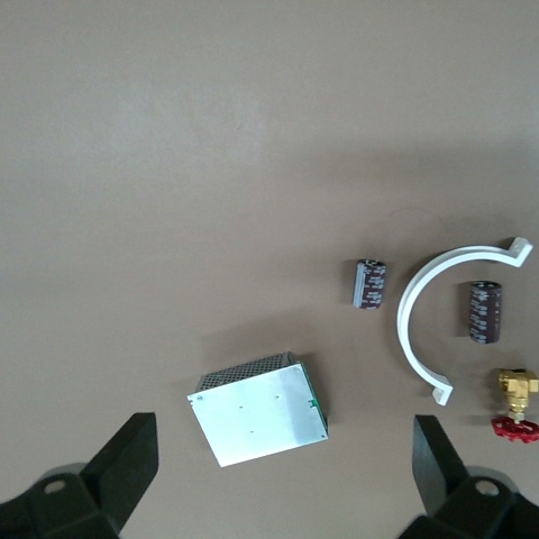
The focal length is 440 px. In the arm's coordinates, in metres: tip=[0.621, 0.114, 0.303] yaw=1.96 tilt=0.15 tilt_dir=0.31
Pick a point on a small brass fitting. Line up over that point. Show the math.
Small brass fitting: pixel (519, 382)
Spot straight below the gripper: (305, 262)
Offset right in the picture ~ 0.232 m
Offset up in the picture ~ -0.136 m
Picture right, in the arm's axes = (cos(yaw), sin(yaw)) = (cos(1.96), sin(1.96)) = (-0.379, 0.925)
Picture up, in the arm's axes = (-sin(yaw), cos(yaw)) = (-0.925, -0.379)
Move = offset right * picture right + offset up * picture up = 0.232 * (-0.379, 0.925) + (-0.136) * (-0.925, -0.379) = (0.038, 0.266) m
Target = tip + move = (0.621, 0.114) + (0.038, 0.266) = (0.659, 0.380) m
Length of the move = sqrt(0.038**2 + 0.266**2) = 0.269 m
Already lined up (within 0.02 m)? 0.269 >= 0.02, so no
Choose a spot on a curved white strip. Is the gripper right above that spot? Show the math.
Curved white strip: pixel (514, 257)
Spot straight below the gripper: (305, 262)
Offset right in the picture ~ 0.211 m
Offset up in the picture ~ 0.006 m
Picture right, in the arm's axes = (cos(yaw), sin(yaw)) = (cos(1.96), sin(1.96)) = (-0.379, 0.925)
Picture up, in the arm's axes = (-sin(yaw), cos(yaw)) = (-0.925, -0.379)
Move = offset right * picture right + offset up * picture up = 0.211 * (-0.379, 0.925) + 0.006 * (-0.925, -0.379) = (-0.086, 0.193) m
Target = tip + move = (0.621, 0.114) + (-0.086, 0.193) = (0.535, 0.307) m
Length of the move = sqrt((-0.086)**2 + 0.193**2) = 0.211 m
Lined up (within 0.02 m)? 0.211 >= 0.02, so no
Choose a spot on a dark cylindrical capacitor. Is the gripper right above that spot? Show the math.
Dark cylindrical capacitor: pixel (484, 320)
Spot straight below the gripper: (305, 262)
Offset right in the picture ~ 0.184 m
Offset up in the picture ~ -0.059 m
Picture right, in the arm's axes = (cos(yaw), sin(yaw)) = (cos(1.96), sin(1.96)) = (-0.379, 0.925)
Picture up, in the arm's axes = (-sin(yaw), cos(yaw)) = (-0.925, -0.379)
Move = offset right * picture right + offset up * picture up = 0.184 * (-0.379, 0.925) + (-0.059) * (-0.925, -0.379) = (-0.015, 0.193) m
Target = tip + move = (0.621, 0.114) + (-0.015, 0.193) = (0.606, 0.307) m
Length of the move = sqrt((-0.015)**2 + 0.193**2) = 0.194 m
Lined up (within 0.02 m)? 0.194 >= 0.02, so no
